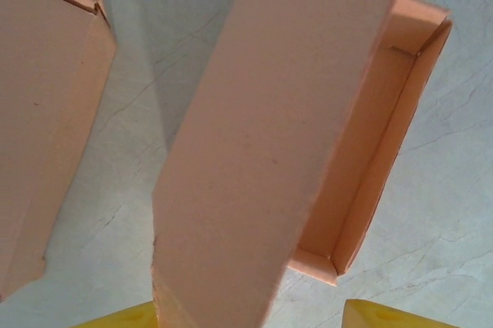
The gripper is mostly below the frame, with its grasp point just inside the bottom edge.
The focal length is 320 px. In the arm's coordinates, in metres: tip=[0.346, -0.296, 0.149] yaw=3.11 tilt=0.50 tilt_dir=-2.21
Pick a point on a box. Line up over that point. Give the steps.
Box: at (57, 42)
Spot straight below the gripper: (201, 240)
Gap right in the image ≈ -0.069 m
Gap up in the image ≈ 0.104 m
Image right, in the arm's axes = (cos(yaw), sin(yaw)) = (cos(3.11), sin(3.11)) = (-1.000, 0.032)
Image up, in the arm's axes = (-sin(yaw), cos(yaw)) = (-0.032, -1.000)
Move = gap right × image right + gap up × image up = -0.069 × (-1.000, 0.032) + 0.104 × (-0.032, -1.000) = (0.066, -0.106) m
Target = tip + move = (0.346, -0.296) + (0.066, -0.106) = (0.412, -0.402) m
Distance to move = √(0.066² + (-0.106)²) = 0.125 m
Already lined up (within 0.02 m)? 0.125 ≥ 0.02, so no
